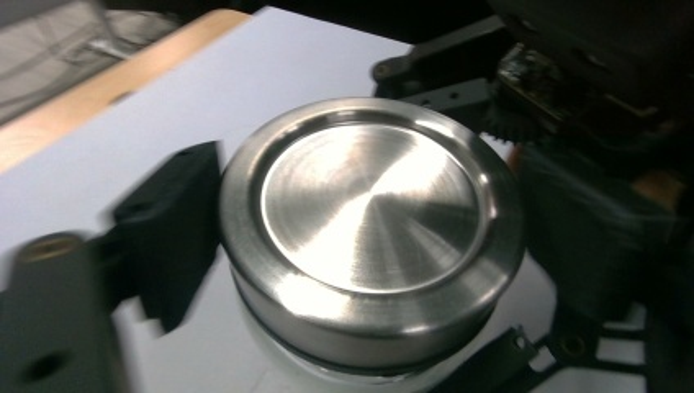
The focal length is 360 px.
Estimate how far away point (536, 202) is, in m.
0.082
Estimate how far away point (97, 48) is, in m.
1.539
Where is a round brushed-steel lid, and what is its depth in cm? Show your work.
Pixel: (372, 216)
Edge pixels: (223, 234), (519, 234)
Apparent size = 519 - 223 = 296 px
Actual size ≈ 6.5 cm
Distance from the camera = focal length × actual size / apparent size = 360 × 6.5 / 296 = 7.9 cm
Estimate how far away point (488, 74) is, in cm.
12.8
